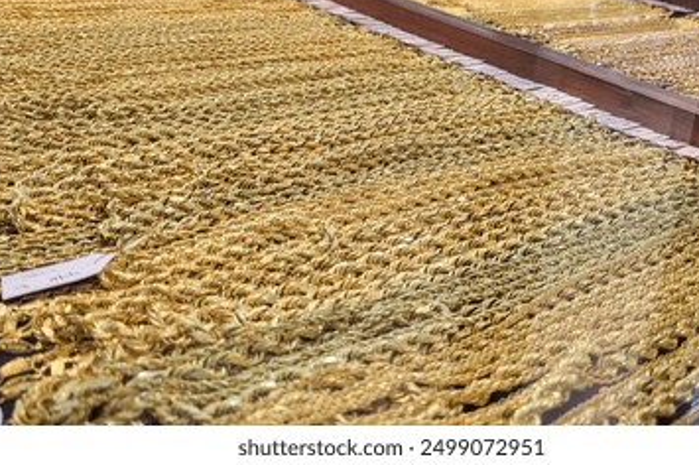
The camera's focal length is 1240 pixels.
Input: Tell me the distance from the camera to the white label tag at [54, 274].
Output: 13.4 inches
Input: how long is the thing, the white label tag at [54, 274]
Output: 1.3 inches
